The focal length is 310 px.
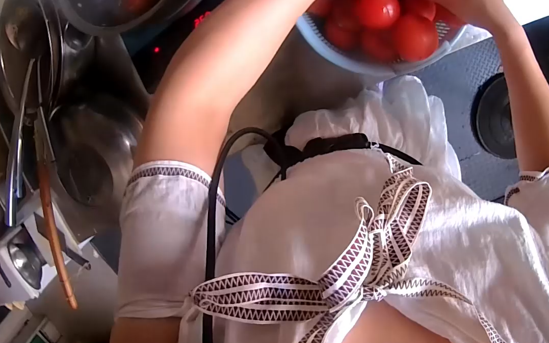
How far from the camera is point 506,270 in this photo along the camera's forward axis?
16.2 cm

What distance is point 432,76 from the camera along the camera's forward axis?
1.144 meters

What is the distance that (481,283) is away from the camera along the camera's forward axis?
0.164 meters

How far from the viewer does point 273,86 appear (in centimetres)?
57.4

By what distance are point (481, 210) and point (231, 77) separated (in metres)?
0.216

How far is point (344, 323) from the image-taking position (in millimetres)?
156

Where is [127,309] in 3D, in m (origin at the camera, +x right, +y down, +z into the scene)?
(-0.097, 0.087, 0.171)

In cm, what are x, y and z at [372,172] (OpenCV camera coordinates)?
(8.1, 0.1, 24.9)

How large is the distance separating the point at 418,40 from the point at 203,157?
317 millimetres

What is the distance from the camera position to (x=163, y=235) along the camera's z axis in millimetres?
189

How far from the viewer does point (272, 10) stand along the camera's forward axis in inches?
8.86

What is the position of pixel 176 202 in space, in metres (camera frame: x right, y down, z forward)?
(-0.065, 0.020, 0.200)

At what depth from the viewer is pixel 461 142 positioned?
3.954ft

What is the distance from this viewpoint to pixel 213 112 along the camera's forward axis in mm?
242
